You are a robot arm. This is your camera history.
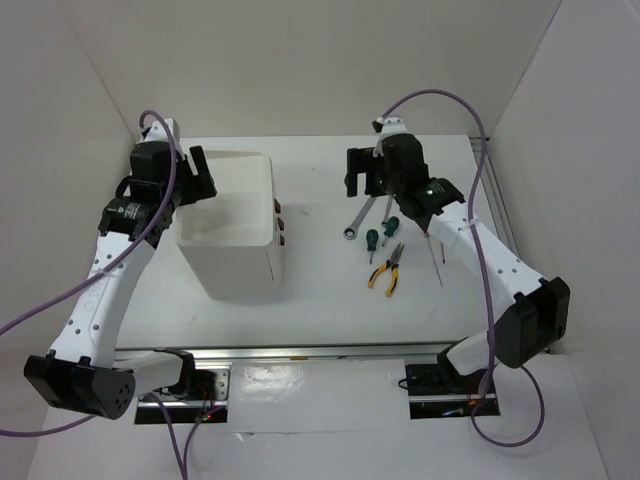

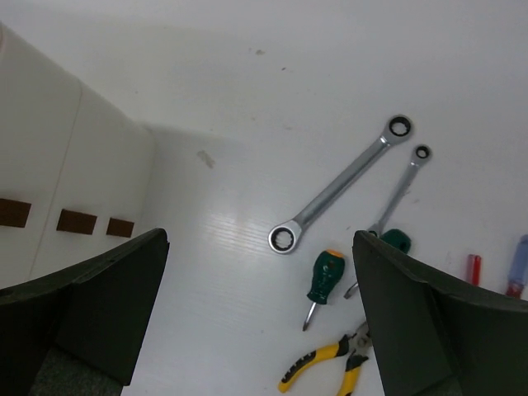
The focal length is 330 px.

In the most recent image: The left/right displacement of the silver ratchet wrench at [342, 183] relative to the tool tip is 0.09 m right.
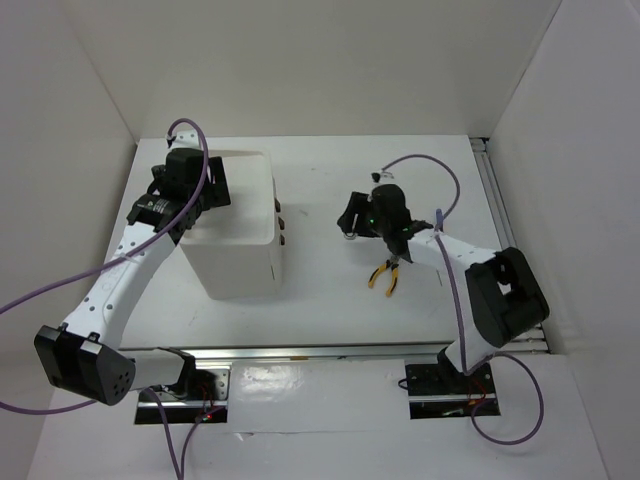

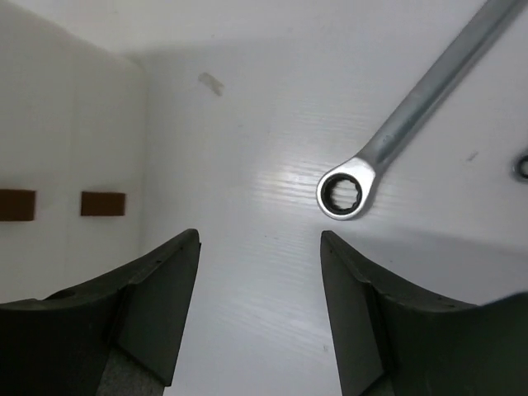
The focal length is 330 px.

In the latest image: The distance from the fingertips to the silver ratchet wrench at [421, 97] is 0.14 m.
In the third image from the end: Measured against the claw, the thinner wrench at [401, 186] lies right.
